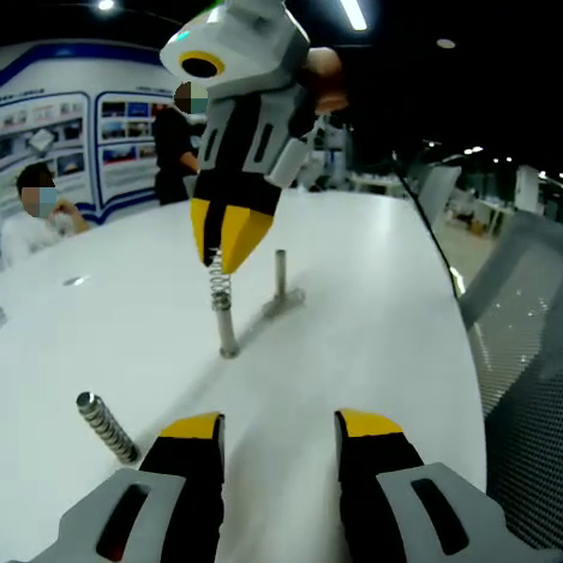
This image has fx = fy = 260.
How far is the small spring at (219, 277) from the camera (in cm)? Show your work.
Physical size ~ 4.3 cm
Endpoints: (218, 250), (222, 308)
Apparent size = sqrt((222 - 218)**2 + (308 - 250)**2) = 58 px
Distance = focal length * physical size / apparent size = 260 * 4.3 / 58 = 19.3 cm
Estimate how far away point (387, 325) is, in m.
0.242
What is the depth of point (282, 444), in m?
0.137
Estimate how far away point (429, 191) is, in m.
1.092
